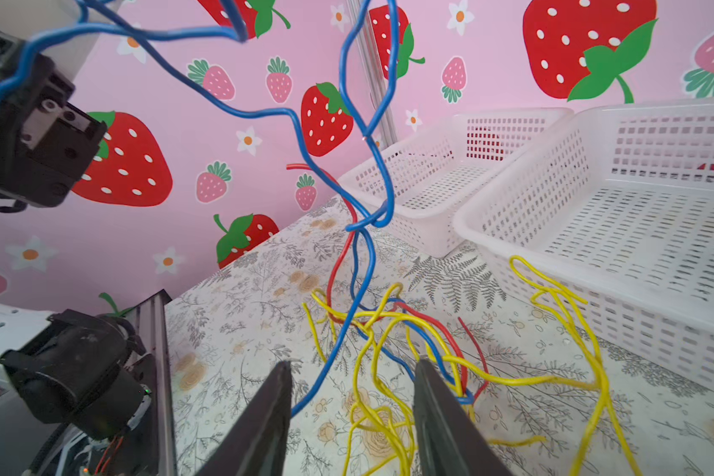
1. Left of the end effector or right of it, where's the white basket located at <641, 226>?
Aligning the TCP with the white basket located at <641, 226> requires a shift to the right.
2. how far forward must the claw go to be level with the white basket located at <641, 226>
(in cm)
The gripper's remaining advance to be level with the white basket located at <641, 226> is 24.2 cm.
